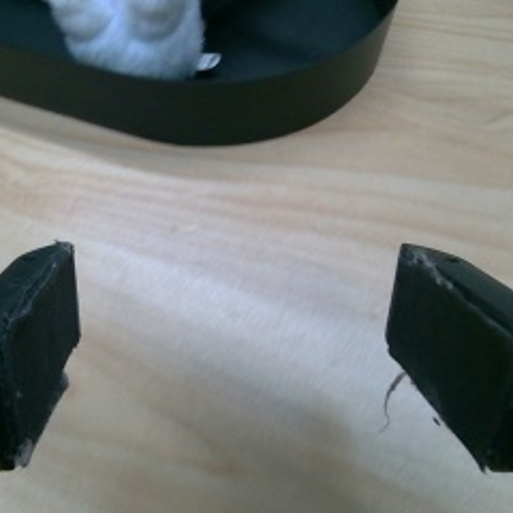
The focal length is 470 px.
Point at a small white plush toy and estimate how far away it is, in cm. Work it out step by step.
Position in the image: (135, 37)
Edge pixels: (65, 39), (201, 39)
Size in pixels = 201 - 65 = 136 px
Actual size ≈ 5.0 cm
Depth = focal length * actual size / size in pixels = 470 * 5.0 / 136 = 17.3 cm
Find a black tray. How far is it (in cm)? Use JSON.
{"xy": [298, 48], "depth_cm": 20.1}
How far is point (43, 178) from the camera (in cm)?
17.3
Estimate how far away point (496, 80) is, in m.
0.19
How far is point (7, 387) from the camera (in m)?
0.07
